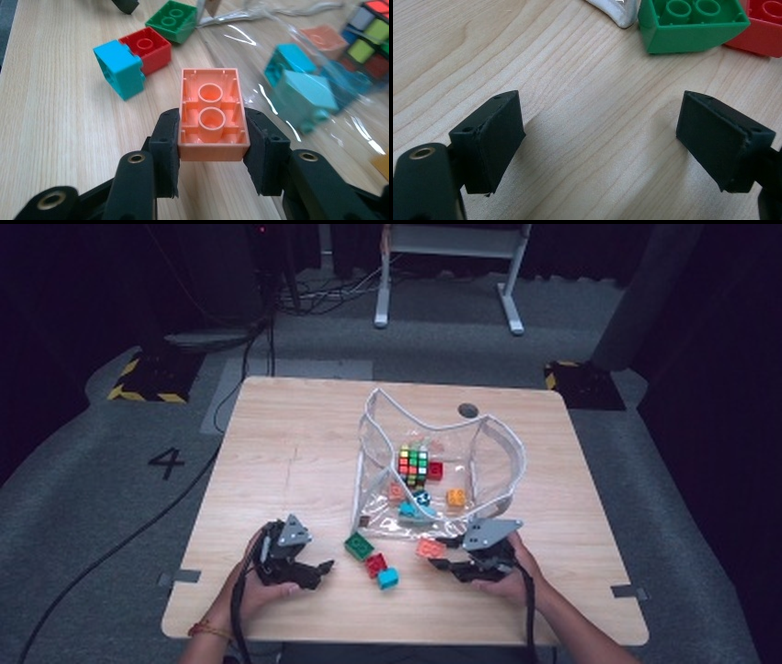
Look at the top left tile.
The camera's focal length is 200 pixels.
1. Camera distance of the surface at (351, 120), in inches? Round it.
It's 6 in away.
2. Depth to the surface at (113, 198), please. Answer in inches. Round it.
Close to 2 in.
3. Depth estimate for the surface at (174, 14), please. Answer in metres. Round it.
It's about 0.19 m away.
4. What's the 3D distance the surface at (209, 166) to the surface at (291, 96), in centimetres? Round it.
approx 7 cm
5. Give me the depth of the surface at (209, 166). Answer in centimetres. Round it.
Around 13 cm.
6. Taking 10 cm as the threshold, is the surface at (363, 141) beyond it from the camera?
Yes.
